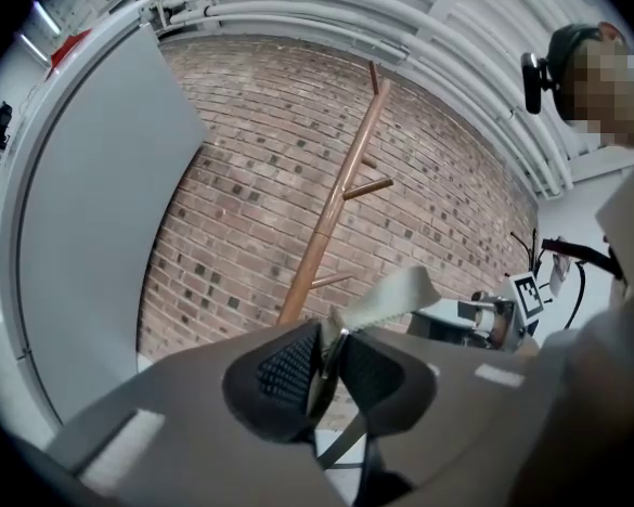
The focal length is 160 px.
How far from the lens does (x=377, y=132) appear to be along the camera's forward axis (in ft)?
2.087

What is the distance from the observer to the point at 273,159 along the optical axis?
59.7cm

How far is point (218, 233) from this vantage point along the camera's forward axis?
1.909ft

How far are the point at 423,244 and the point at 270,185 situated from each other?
703mm

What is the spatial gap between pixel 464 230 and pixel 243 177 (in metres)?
1.106

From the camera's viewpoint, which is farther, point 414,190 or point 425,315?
point 414,190

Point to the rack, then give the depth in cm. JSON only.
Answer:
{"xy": [328, 210], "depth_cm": 27.6}

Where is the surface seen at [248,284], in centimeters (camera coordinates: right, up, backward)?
(-25.7, -11.8, -59.3)

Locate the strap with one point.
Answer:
[392, 297]

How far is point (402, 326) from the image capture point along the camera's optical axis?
2.121 ft

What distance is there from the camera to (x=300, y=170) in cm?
60.7

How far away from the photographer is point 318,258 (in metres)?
0.274

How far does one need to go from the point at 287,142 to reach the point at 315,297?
0.649m

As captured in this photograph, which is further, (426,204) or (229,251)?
(426,204)

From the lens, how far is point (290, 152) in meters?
0.603

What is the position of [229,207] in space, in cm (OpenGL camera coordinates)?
(-34.5, 17.6, -58.5)

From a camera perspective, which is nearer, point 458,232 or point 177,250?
point 177,250

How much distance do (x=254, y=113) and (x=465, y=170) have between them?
3.956ft

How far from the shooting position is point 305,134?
1.991 ft
